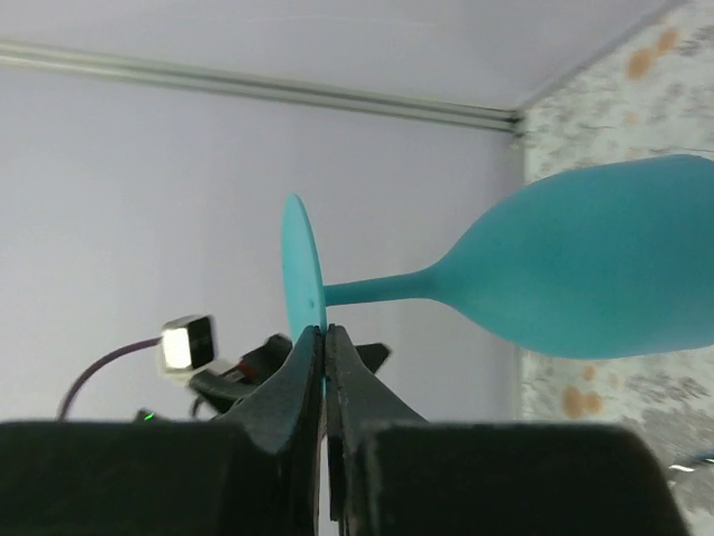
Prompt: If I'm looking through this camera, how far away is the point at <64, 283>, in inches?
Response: 29.3 inches

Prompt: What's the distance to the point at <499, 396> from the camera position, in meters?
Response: 0.896 meters

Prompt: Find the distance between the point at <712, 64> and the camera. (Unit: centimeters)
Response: 52.8 centimeters

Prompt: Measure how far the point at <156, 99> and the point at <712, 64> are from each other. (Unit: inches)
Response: 29.9 inches

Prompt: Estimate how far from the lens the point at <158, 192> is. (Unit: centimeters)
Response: 78.6 centimeters

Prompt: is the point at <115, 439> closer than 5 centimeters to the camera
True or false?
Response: true

